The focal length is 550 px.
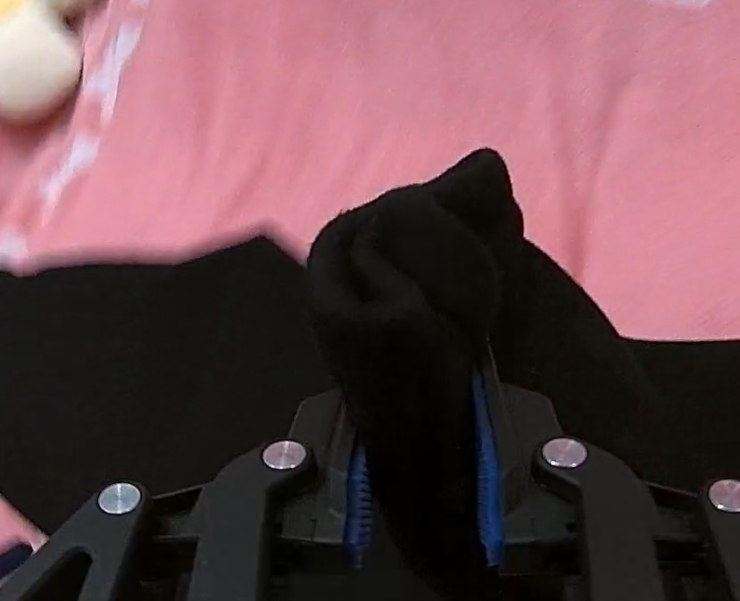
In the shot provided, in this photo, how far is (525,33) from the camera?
0.389 meters

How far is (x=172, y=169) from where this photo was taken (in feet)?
1.647

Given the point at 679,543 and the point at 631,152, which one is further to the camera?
the point at 631,152

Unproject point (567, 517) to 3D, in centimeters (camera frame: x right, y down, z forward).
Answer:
(2.7, 3.2, 7.1)

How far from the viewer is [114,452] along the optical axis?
297 mm

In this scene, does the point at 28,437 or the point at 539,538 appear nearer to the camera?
the point at 539,538

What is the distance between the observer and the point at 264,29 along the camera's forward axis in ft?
1.569

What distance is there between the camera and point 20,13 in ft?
1.995

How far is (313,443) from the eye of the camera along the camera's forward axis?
0.090 m

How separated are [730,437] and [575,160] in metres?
0.234

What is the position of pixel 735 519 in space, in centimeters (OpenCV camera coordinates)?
(4.8, 3.3, 6.0)

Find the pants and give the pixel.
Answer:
(420, 288)

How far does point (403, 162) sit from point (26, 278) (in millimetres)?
361

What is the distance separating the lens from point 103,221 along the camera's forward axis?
0.509 meters

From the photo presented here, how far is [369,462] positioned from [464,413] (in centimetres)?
1.9

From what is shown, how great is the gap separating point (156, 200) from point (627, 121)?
0.417 m

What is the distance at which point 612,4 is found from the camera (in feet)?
1.181

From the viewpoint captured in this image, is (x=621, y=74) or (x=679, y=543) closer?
(x=679, y=543)
